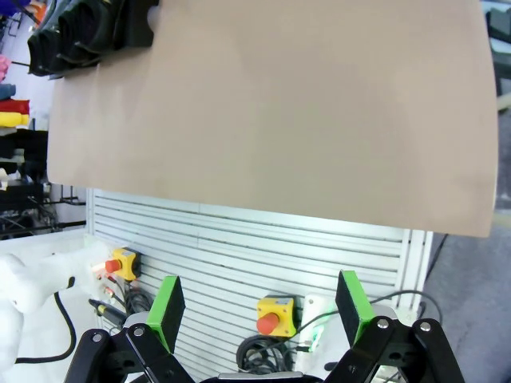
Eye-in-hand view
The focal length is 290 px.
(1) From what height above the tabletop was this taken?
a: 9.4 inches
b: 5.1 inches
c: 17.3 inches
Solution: c
